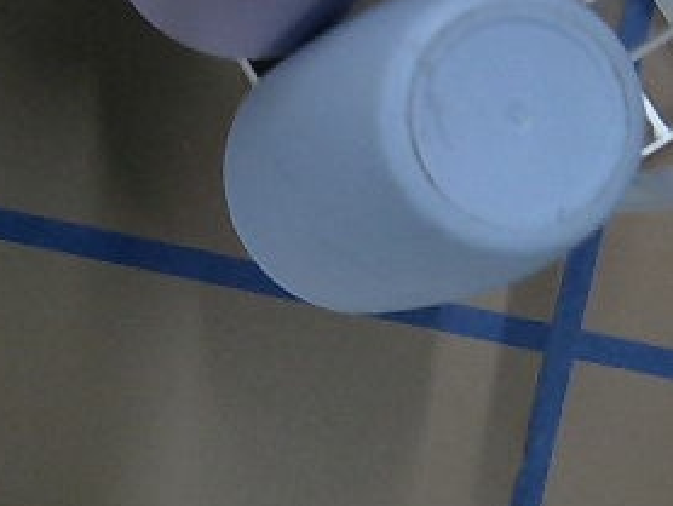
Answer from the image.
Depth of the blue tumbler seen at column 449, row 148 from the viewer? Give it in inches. Around 7.8 in.
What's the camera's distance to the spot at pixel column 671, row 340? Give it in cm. Maybe 37.3 cm.
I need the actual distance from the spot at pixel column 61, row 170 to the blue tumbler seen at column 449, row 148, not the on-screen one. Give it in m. Estimated: 0.189 m.
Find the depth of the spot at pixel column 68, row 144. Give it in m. The depth is 0.352 m.
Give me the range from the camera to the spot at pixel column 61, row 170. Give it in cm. Its depth is about 35.3 cm.
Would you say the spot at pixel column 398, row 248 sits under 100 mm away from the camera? no
